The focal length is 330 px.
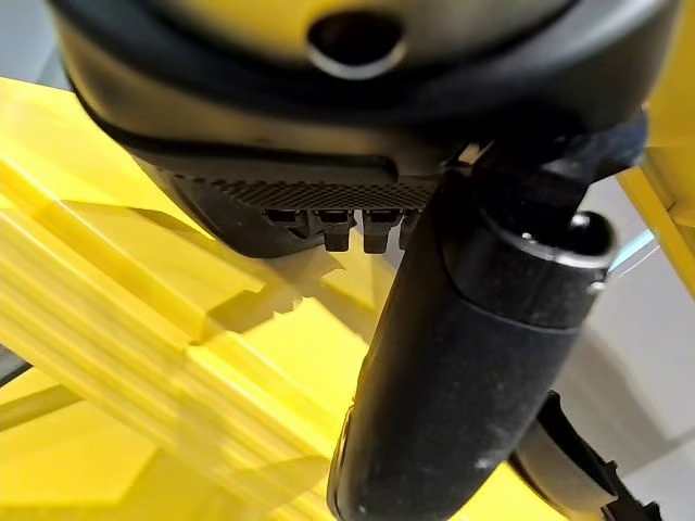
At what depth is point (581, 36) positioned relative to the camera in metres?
0.044

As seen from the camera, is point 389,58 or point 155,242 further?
point 155,242

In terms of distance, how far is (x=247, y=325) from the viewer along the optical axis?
13.9cm

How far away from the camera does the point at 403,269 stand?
0.067 meters

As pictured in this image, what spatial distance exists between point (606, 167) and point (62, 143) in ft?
0.650

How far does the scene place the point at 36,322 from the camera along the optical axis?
119mm

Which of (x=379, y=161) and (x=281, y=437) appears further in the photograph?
(x=281, y=437)

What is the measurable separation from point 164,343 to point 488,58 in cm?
12.6

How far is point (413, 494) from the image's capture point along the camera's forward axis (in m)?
0.076

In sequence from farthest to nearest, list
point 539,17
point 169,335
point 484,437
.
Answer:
1. point 169,335
2. point 484,437
3. point 539,17

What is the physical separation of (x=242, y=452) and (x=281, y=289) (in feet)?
0.255

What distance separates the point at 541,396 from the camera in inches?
2.49

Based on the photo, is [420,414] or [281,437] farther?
[281,437]

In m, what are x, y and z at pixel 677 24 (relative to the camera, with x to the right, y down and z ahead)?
(0.044, -0.035, 0.044)

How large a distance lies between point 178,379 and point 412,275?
104 mm

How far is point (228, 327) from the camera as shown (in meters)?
0.130

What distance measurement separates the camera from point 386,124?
2.00 inches

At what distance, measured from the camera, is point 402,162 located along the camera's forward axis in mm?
61

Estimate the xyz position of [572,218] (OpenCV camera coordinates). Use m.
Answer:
(0.035, -0.009, 0.056)

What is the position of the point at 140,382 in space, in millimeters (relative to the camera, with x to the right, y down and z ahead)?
(-83, 41, 124)

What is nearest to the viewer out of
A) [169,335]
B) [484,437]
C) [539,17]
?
[539,17]

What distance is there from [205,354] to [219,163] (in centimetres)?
8.7

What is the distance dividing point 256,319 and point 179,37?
119mm
